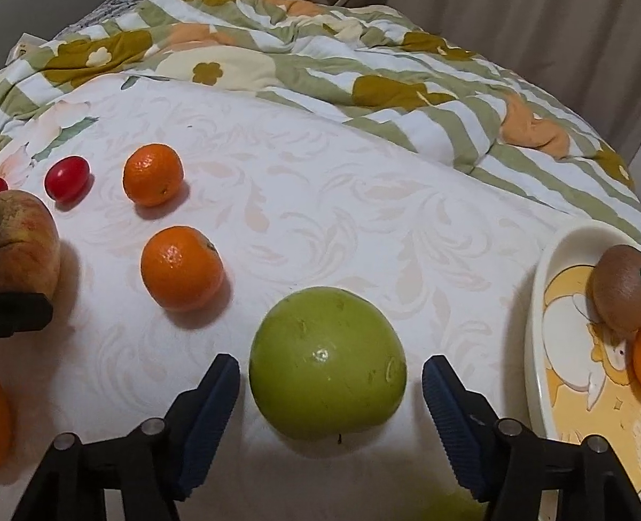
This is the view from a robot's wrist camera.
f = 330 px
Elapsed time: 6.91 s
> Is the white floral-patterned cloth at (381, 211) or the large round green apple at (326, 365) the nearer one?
large round green apple
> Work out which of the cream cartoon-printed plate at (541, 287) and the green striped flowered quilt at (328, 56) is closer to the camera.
cream cartoon-printed plate
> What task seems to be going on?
Picking up fruit
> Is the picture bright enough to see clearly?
Yes, the scene is lit well enough to see the objects clearly.
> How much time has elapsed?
6.91 s
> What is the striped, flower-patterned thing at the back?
It looks like a quilt or blanket.
